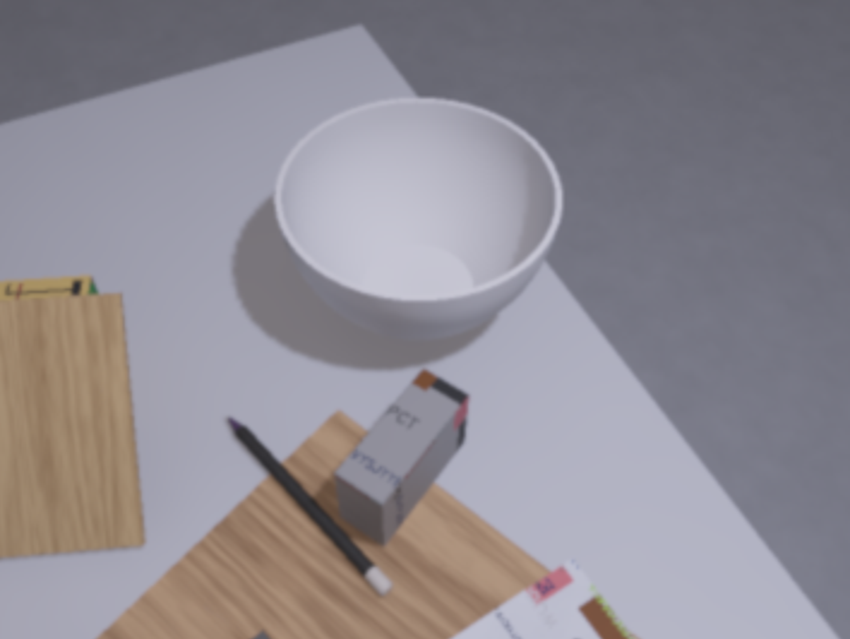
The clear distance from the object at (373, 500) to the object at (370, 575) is 0.5 cm.
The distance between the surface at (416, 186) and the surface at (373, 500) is 23.4 cm.
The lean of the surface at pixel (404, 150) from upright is 20 deg.
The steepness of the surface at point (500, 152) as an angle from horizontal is 78 deg.
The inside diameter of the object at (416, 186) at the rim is 15.6 cm.
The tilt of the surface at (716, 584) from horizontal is 0 deg.
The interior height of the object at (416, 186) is 8.7 cm.
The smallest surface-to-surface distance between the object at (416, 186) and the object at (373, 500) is 2.1 cm.
